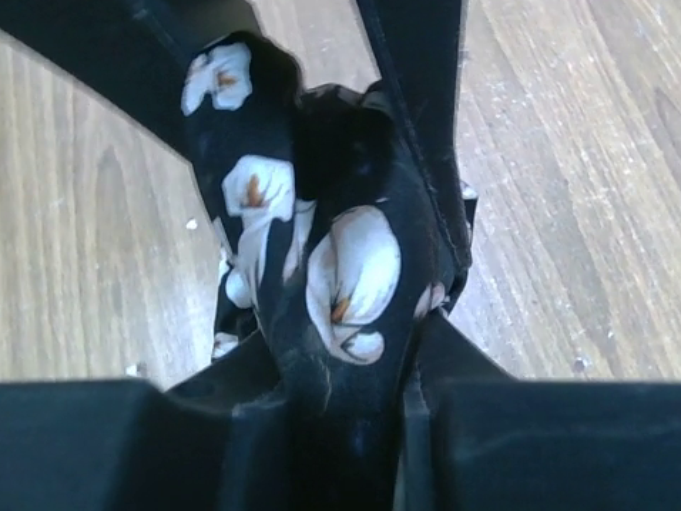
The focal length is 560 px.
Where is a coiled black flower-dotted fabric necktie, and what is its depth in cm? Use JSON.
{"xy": [336, 262], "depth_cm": 7.6}
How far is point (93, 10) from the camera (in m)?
0.069
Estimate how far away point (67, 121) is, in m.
0.293
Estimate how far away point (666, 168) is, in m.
0.276
